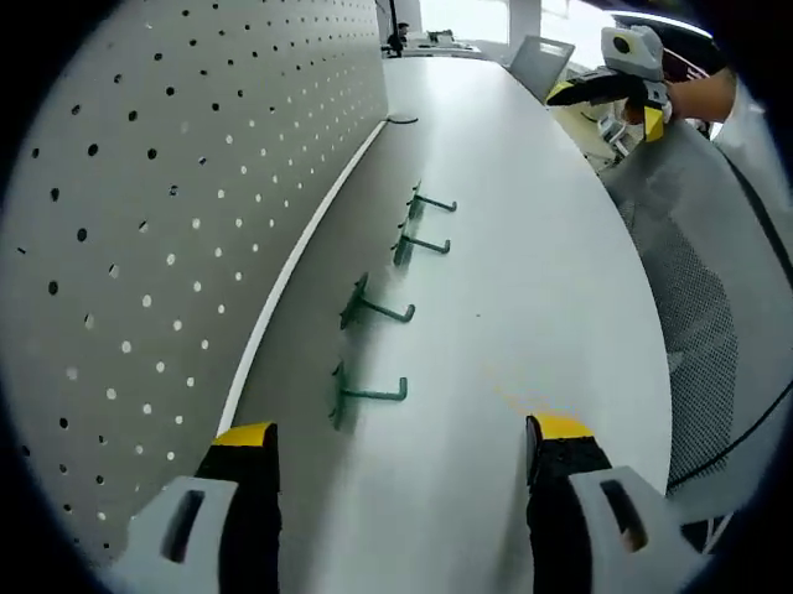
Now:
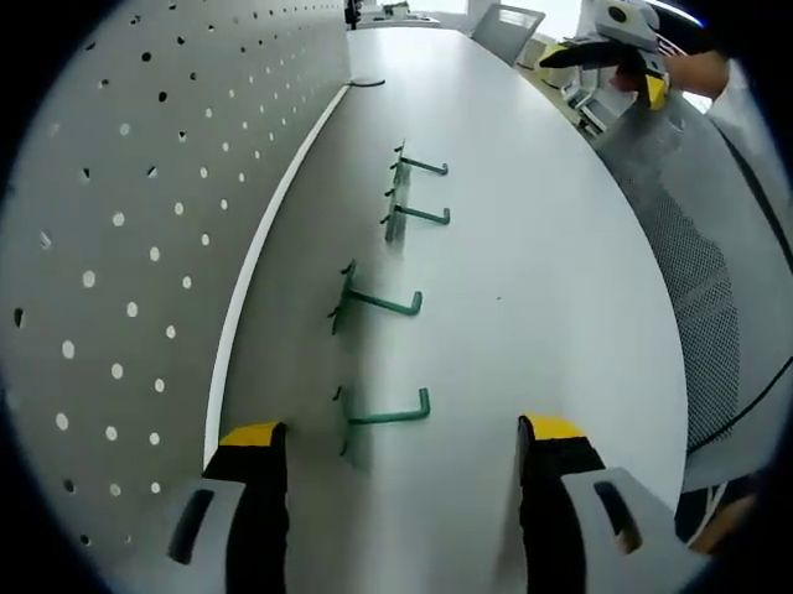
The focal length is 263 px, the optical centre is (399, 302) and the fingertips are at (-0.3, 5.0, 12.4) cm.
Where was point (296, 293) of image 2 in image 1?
[318, 296]
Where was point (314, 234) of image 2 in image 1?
[337, 253]
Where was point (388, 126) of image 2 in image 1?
[413, 165]
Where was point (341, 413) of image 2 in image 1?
[337, 386]
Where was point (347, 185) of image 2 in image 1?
[370, 216]
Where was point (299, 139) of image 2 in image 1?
[334, 173]
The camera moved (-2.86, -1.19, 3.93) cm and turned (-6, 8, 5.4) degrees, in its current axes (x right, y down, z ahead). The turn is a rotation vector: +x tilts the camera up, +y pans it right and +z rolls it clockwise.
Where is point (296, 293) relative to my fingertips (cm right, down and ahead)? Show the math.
Same point in image 1: (318, 296)
Lens distortion: too large to triangulate
Estimated depth ~ 15.0 cm
Right of the camera ~ -6.2 cm
Down from the camera ~ -0.5 cm
From the fingertips = (right, down, depth) - fingertips = (-6.2, -0.5, 15.0) - (-0.3, 5.0, 12.4) = (-5.9, -5.5, 2.6) cm
Is that point where the fingertips would close? no
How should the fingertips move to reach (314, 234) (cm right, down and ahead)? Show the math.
Same point in image 1: (337, 253)
Lens distortion: too large to triangulate
Estimated depth ~ 16.9 cm
Right of the camera ~ -5.9 cm
Down from the camera ~ -4.7 cm
From the fingertips = (right, down, depth) - fingertips = (-5.9, -4.7, 16.9) - (-0.3, 5.0, 12.4) = (-5.6, -9.7, 4.5) cm
Is that point where the fingertips would close? no
